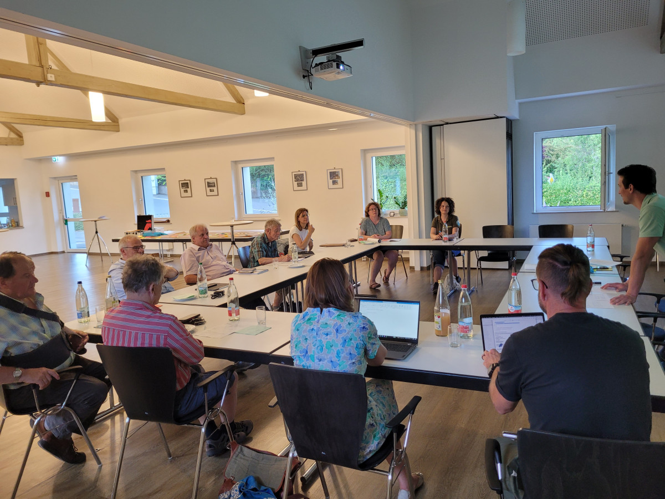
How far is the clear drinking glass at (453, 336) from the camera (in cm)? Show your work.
Endpoints: (452, 323), (454, 347)
True span ≈ 11.3 cm
Span in the image = √((454 − 452)² + (347 − 323)²) = 24 px
Focal length ≈ 470 px
Depth = focal length × true span / span in the image = 470 × 11.3 / 24 = 221.3 cm
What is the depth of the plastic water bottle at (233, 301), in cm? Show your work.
Endpoints: (231, 277), (234, 321)
True span ≈ 27.0 cm
Span in the image = √((234 − 231)² + (321 − 277)²) = 44 px
Depth = focal length × true span / span in the image = 470 × 27.0 / 44 = 288.4 cm
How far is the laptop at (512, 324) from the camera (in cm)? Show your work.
Endpoints: (480, 323), (545, 320)
True span ≈ 27.8 cm
Span in the image = √((545 − 480)² + (323 − 320)²) = 65 px
Depth = focal length × true span / span in the image = 470 × 27.8 / 65 = 201.0 cm
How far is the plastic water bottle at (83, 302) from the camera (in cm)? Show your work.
Endpoints: (79, 281), (84, 322)
True span ≈ 27.4 cm
Span in the image = √((84 − 79)² + (322 − 281)²) = 41 px
Depth = focal length × true span / span in the image = 470 × 27.4 / 41 = 314.1 cm
